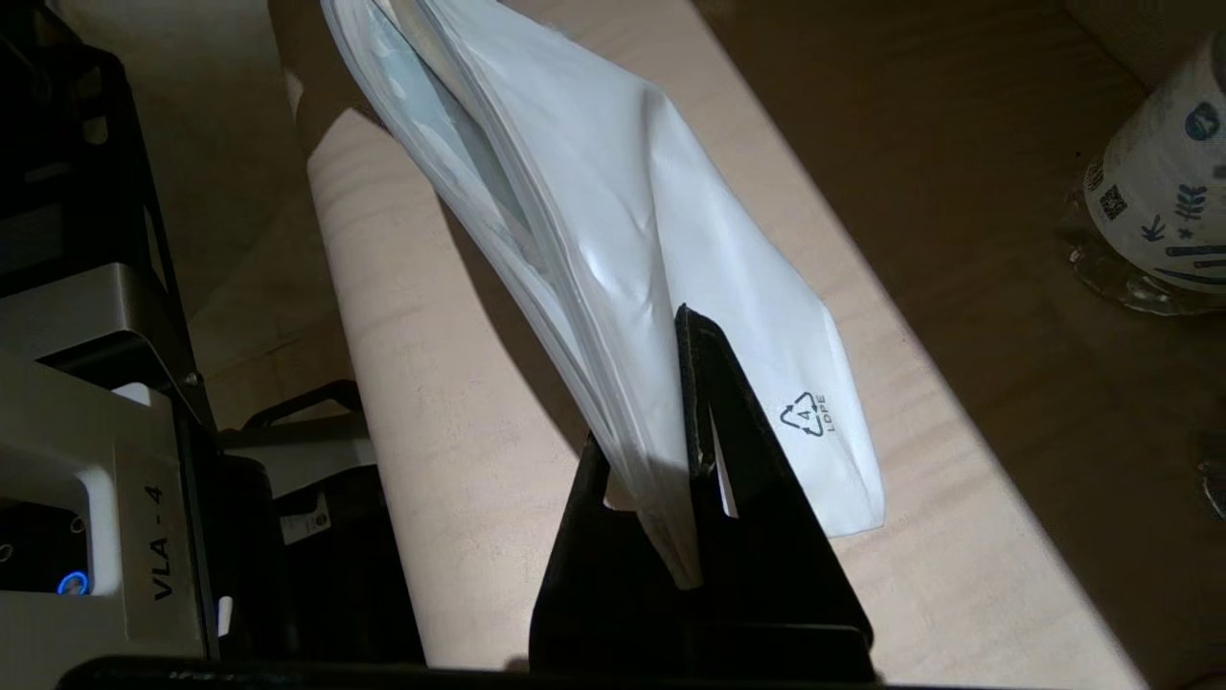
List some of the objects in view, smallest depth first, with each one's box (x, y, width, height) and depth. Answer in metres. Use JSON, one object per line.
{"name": "clear plastic bottle", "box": [1058, 32, 168, 283], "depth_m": 0.197}
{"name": "grey machine", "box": [0, 352, 205, 338], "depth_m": 0.304}

